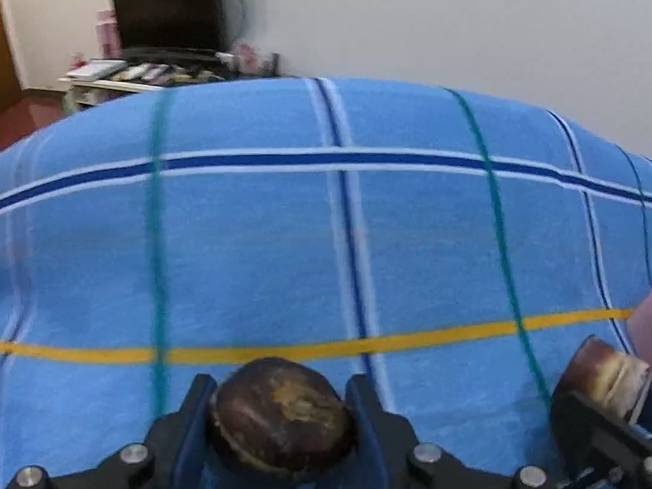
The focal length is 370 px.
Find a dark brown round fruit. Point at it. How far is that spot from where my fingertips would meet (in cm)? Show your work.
Where the fingertips would meet: pixel (280, 388), depth ≈ 13.1 cm
Dark brown round fruit: pixel (282, 422), depth ≈ 9.0 cm
Forward = object depth - fingertip depth = 9.0 - 13.1 = -4.1 cm
Right of the fingertips ≈ 0.1 cm
Down from the fingertips ≈ -0.2 cm
Total distance = √(forward² + right² + down²) = √((-4.1)² + 0.1² + (-0.2)²) = 4.1 cm
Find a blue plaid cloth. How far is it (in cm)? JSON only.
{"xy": [291, 243], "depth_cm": 14.6}
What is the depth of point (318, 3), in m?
1.015
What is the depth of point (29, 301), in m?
0.148
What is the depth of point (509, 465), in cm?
10.8
